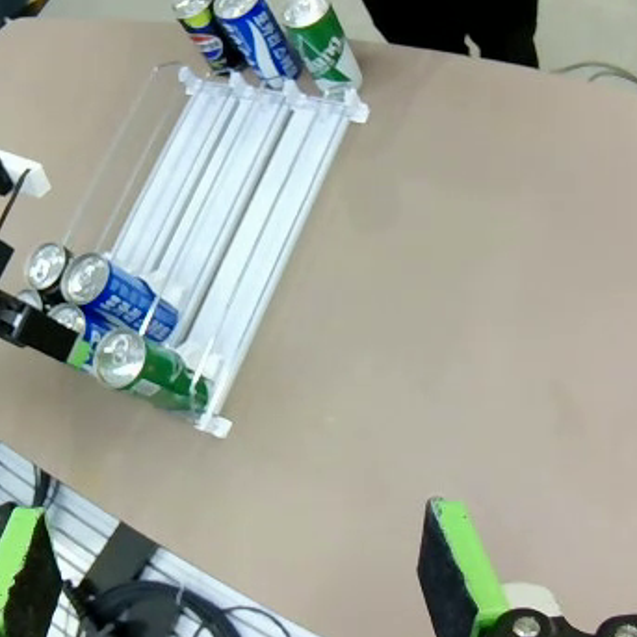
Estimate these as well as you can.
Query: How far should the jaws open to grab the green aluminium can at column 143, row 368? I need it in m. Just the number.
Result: 0.046
